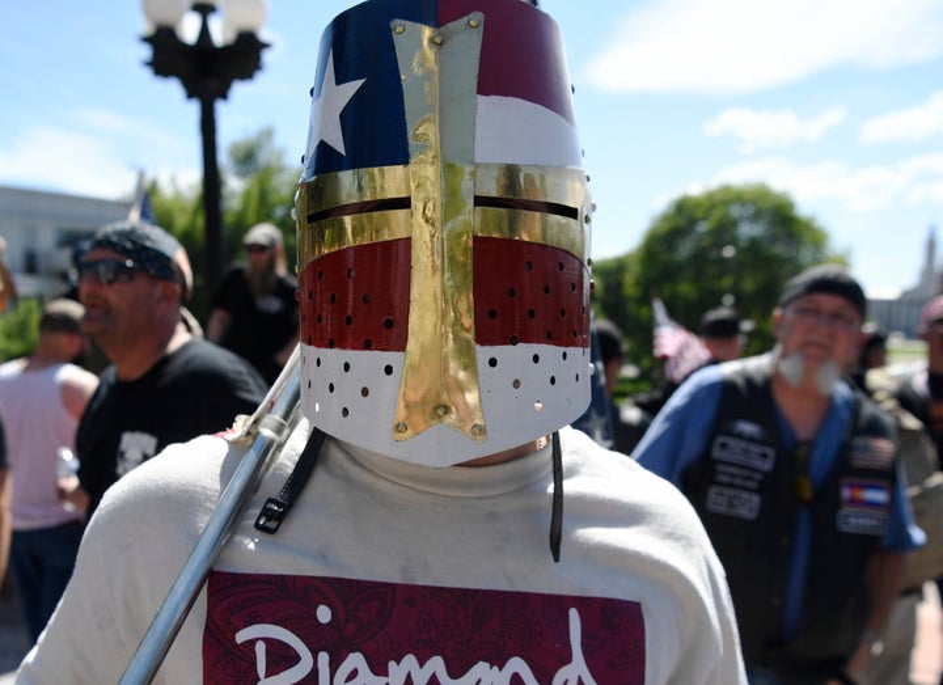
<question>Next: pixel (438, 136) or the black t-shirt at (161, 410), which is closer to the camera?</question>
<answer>pixel (438, 136)</answer>
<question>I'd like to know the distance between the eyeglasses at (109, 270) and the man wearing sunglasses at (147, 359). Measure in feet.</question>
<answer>0.8 ft</answer>
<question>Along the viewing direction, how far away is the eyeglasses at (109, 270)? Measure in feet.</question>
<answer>9.1 ft</answer>
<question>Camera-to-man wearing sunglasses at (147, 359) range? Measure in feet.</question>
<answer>9.0 ft</answer>
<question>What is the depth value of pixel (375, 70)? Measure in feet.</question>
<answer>5.8 ft</answer>
